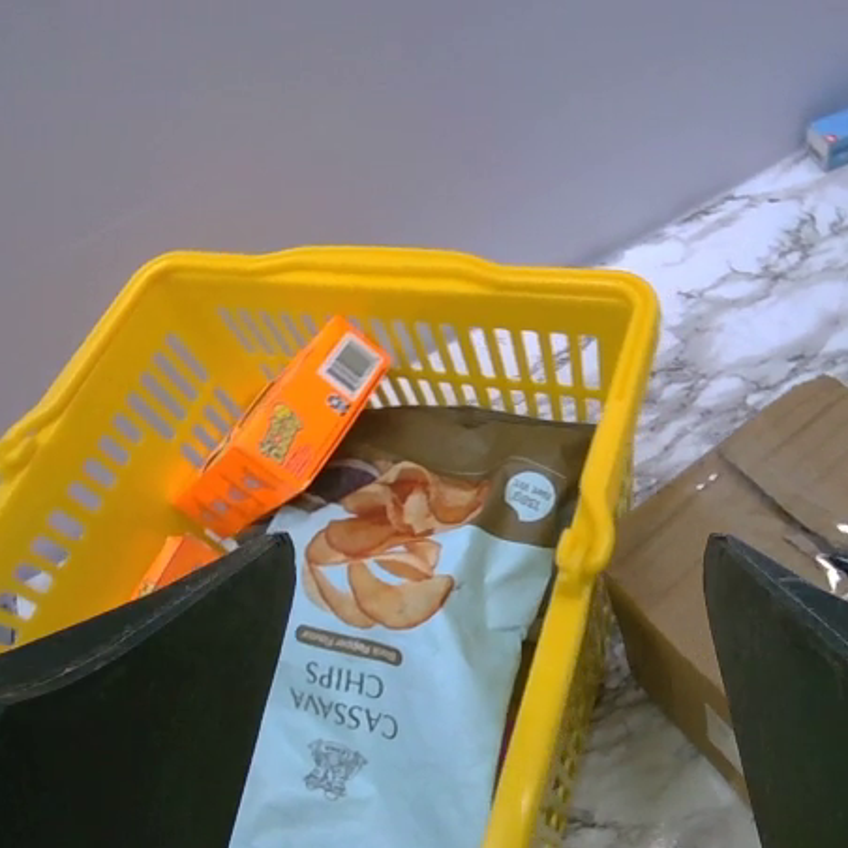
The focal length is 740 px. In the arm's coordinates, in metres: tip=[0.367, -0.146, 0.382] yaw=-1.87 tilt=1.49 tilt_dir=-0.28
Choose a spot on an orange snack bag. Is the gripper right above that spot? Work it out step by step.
Orange snack bag: pixel (269, 458)
Where the gripper would land: (650, 827)
Gap right in the picture ≈ -0.162 m
Gap up in the picture ≈ 0.144 m
Picture right, in the arm's axes = (cos(yaw), sin(yaw)) = (cos(-1.87), sin(-1.87)) = (-0.295, -0.956)
Picture up, in the arm's axes = (-sin(yaw), cos(yaw)) = (0.956, -0.295)
Move = gap right × picture right + gap up × picture up = -0.162 × (-0.295, -0.956) + 0.144 × (0.956, -0.295) = (0.185, 0.112) m
New position = tip + move = (0.367, -0.146) + (0.185, 0.112) = (0.552, -0.034) m
Length of the move = √(0.185² + 0.112²) = 0.216 m
Lined up (within 0.02 m)? 0.216 ≥ 0.02, so no
